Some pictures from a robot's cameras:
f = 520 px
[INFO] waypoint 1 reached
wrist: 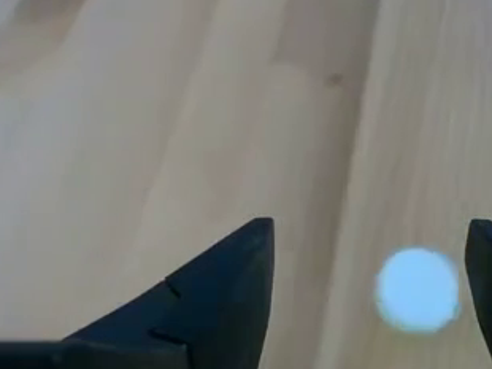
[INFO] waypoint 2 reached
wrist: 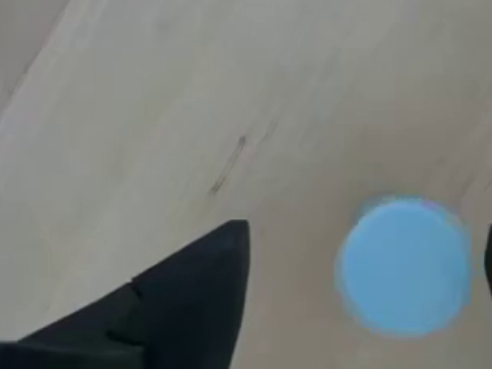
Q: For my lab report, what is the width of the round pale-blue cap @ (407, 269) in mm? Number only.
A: 26
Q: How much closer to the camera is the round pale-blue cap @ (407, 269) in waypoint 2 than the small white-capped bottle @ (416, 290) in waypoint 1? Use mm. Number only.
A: 69
